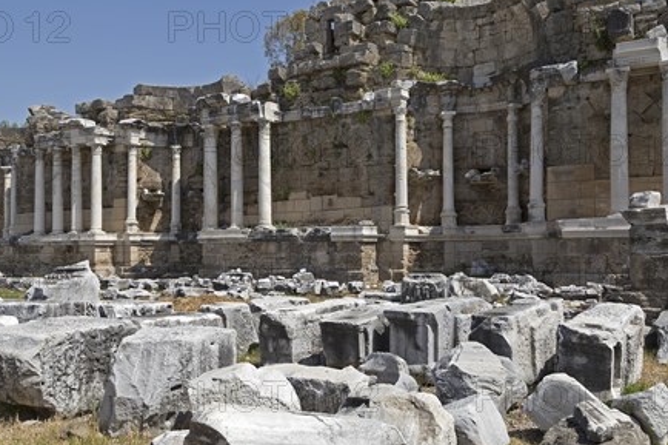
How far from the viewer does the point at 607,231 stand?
1413cm

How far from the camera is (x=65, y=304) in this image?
350 inches

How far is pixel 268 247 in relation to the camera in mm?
19137

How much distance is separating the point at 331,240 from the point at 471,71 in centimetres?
628

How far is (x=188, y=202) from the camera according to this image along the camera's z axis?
22841mm

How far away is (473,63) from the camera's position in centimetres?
1920

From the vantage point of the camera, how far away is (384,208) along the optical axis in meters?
18.4

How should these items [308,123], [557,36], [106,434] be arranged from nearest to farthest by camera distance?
1. [106,434]
2. [557,36]
3. [308,123]

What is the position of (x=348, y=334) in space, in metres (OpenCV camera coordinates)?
(0.15, 1.20, 7.44)

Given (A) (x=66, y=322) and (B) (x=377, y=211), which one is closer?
(A) (x=66, y=322)

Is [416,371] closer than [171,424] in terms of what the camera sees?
No

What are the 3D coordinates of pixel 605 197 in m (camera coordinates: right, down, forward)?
(6.06, -0.56, 15.44)

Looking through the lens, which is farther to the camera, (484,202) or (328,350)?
(484,202)

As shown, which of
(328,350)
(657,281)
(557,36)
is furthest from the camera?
(557,36)

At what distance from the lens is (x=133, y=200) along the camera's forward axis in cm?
2238

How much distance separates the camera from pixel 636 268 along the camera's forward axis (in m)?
9.44

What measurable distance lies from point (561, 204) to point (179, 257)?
12.2 meters

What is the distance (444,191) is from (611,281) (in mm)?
5331

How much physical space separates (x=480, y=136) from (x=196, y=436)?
49.5ft

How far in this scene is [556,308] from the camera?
338 inches

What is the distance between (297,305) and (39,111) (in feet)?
67.5

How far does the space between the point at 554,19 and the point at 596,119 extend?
285 cm

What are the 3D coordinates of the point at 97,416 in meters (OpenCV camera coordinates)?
(-1.95, 1.60, 5.71)
